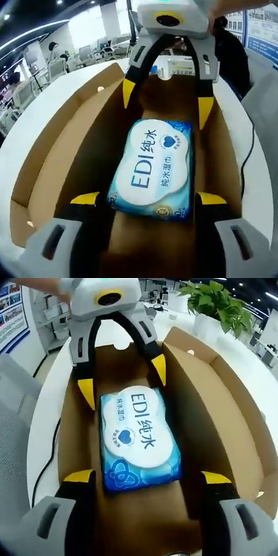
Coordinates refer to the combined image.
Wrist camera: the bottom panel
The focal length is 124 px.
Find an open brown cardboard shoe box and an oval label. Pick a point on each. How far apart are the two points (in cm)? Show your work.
Open brown cardboard shoe box: pixel (222, 415), depth ≈ 13.4 cm
Oval label: pixel (138, 441), depth ≈ 12.8 cm
Gap across the image ≈ 10.9 cm
Depth gap = 13.4 - 12.8 = 0.6 cm
Total distance = sqrt(gap across the image^2 + depth gap^2) = sqrt(10.9^2 + 0.6^2) = 10.9 cm
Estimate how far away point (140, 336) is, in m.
0.14
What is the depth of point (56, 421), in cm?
19.9
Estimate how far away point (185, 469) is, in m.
0.16
